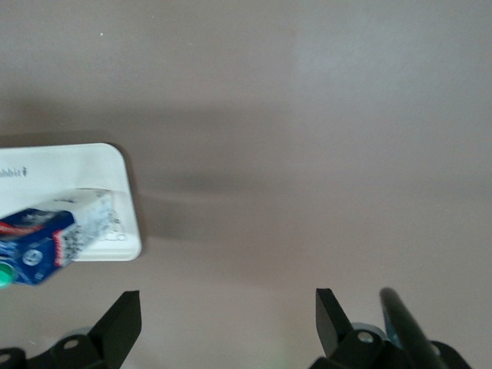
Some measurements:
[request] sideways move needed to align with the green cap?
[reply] Left 0.256 metres
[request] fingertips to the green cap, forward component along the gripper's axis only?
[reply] ~0.163 metres
